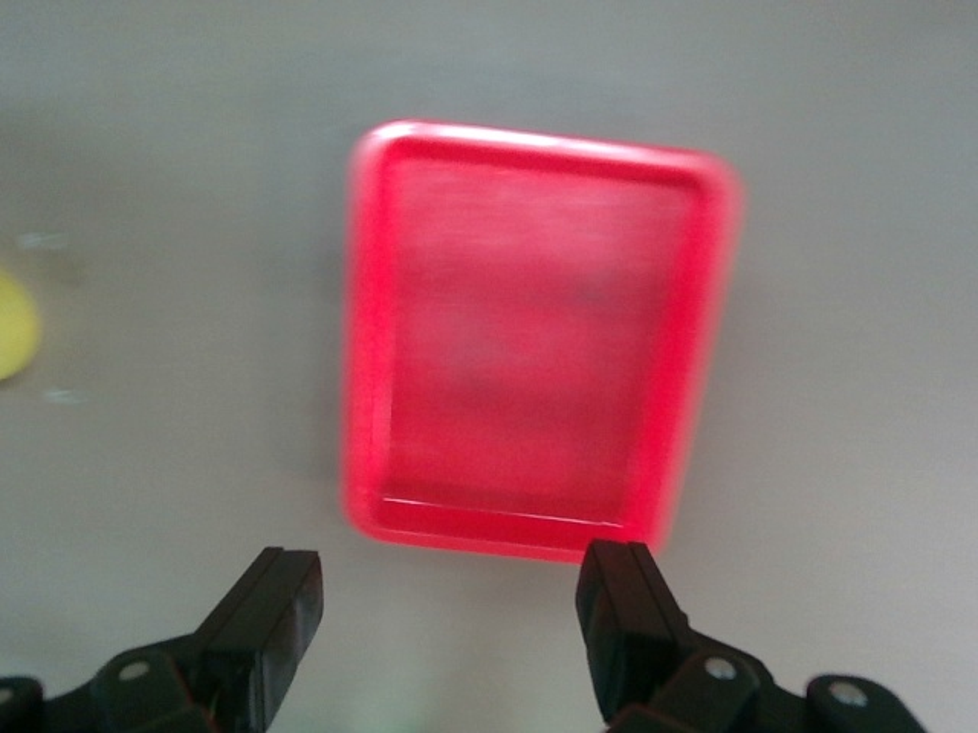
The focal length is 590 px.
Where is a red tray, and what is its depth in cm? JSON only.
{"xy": [541, 274], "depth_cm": 45.5}
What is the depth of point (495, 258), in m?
0.453
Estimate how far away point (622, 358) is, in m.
0.473
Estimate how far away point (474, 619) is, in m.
0.556
